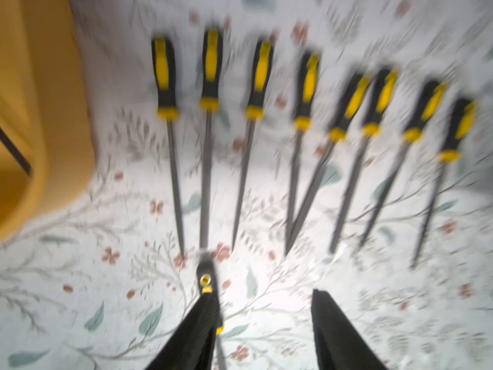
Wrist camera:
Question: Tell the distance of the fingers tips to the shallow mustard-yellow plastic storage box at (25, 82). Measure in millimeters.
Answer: Approx. 164 mm.

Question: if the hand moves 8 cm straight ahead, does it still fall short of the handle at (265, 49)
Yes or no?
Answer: Yes.

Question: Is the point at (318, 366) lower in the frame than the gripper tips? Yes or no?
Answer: Yes.

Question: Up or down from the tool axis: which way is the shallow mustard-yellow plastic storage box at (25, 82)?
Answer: Up.

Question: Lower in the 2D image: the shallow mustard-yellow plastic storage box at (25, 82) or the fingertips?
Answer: The fingertips.

